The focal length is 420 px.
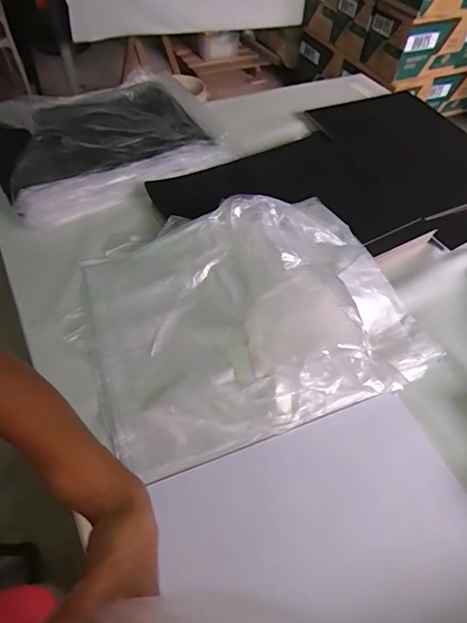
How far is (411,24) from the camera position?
88.05 inches

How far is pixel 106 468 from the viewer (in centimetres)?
36.4

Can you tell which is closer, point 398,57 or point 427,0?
point 427,0

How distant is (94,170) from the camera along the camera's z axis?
975 mm

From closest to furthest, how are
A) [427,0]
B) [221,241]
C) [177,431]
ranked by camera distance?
[177,431] → [221,241] → [427,0]

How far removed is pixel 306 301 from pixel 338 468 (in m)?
0.27

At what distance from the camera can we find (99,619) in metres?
0.28

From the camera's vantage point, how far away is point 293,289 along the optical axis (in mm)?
739

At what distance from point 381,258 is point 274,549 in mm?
607

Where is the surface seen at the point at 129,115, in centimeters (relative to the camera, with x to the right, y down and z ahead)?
(-28.2, -53.2, 114.8)

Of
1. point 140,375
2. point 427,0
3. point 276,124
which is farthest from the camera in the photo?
point 427,0

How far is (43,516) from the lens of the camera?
1417mm

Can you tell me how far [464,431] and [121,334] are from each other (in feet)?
2.00

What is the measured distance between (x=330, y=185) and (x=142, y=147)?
22.83 inches

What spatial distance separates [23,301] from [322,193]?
89.8 cm

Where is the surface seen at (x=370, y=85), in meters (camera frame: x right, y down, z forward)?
(0.497, -0.819, 1.534)

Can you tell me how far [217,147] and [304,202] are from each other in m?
0.28

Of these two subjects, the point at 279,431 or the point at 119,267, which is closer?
the point at 279,431

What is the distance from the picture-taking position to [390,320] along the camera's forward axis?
2.693 ft

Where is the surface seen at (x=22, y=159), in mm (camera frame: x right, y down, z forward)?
(-476, -343, 957)

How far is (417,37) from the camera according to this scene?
7.604 feet

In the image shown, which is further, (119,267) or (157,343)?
(119,267)

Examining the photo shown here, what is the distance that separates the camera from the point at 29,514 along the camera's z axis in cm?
140.8
